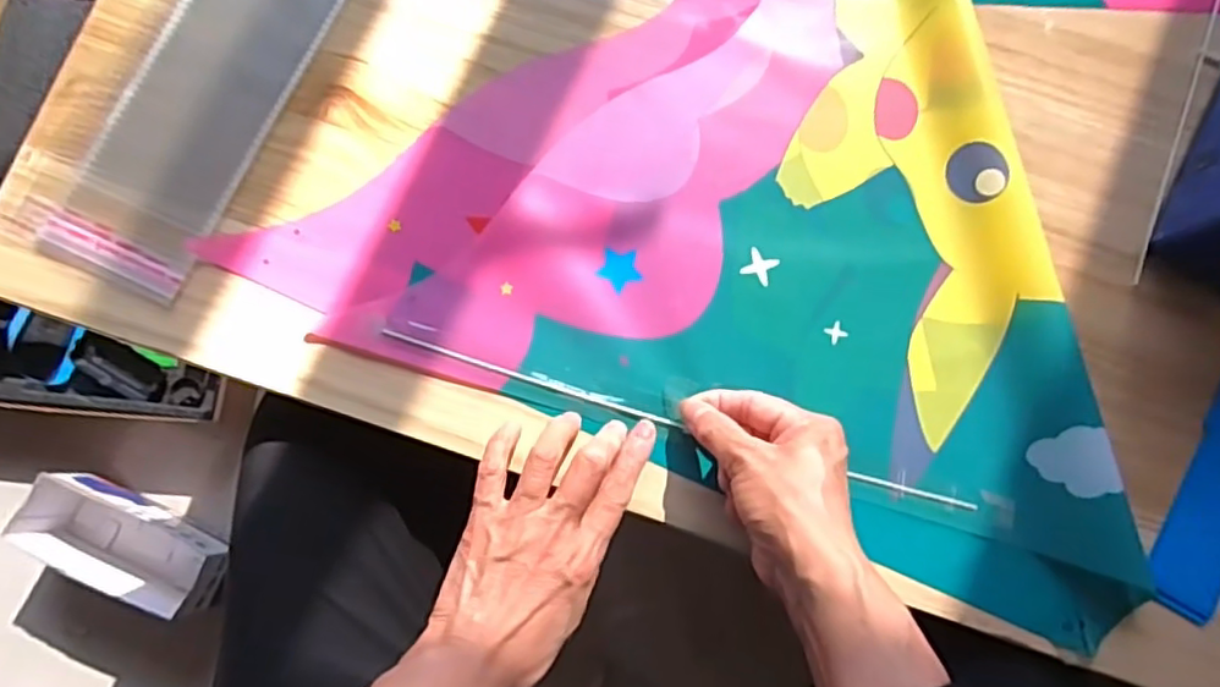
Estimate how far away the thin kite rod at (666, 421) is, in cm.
43.3
